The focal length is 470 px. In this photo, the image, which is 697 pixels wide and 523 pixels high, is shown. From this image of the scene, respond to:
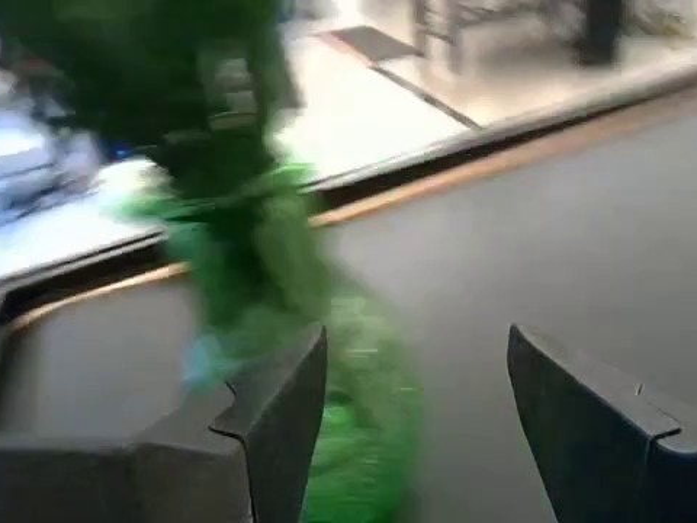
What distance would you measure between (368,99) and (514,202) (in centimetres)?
315.4

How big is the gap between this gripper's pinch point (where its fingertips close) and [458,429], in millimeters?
101

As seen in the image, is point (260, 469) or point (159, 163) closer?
point (260, 469)

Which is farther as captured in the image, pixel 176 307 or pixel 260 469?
pixel 176 307

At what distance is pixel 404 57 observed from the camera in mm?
3834

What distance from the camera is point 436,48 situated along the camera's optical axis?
12.418 ft

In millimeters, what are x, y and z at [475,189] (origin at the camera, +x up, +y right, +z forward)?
(53, 93, 340)

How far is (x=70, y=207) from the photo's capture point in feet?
8.705

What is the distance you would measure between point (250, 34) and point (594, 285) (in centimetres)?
21.8

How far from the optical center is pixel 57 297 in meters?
0.323

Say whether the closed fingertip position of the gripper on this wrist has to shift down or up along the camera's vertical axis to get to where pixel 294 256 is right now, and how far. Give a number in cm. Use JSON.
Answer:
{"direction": "up", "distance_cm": 2.1}

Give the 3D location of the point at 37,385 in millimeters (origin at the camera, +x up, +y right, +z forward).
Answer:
(-66, -164, 257)

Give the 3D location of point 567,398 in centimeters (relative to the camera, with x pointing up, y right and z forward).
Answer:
(-2.3, 3.7, 7.6)

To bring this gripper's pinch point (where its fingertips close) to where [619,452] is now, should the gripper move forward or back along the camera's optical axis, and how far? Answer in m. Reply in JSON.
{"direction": "back", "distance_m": 0.046}

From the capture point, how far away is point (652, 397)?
0.067m

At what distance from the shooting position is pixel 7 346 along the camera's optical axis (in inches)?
11.41

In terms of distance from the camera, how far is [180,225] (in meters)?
0.112

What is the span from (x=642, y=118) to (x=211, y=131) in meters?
0.413

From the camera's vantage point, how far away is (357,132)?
9.315 feet

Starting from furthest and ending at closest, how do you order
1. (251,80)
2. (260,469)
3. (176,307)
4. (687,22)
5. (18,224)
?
(687,22)
(18,224)
(176,307)
(251,80)
(260,469)

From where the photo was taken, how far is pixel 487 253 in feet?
0.917

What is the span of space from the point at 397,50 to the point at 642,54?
184.9 centimetres

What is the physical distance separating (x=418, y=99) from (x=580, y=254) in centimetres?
309.7

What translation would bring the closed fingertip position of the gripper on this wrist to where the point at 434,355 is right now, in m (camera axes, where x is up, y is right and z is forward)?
(-0.025, 0.024, 0.116)

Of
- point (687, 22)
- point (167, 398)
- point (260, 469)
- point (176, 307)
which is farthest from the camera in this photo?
point (687, 22)

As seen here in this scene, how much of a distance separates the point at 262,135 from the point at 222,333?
51 mm

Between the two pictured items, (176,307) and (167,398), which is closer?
(167,398)
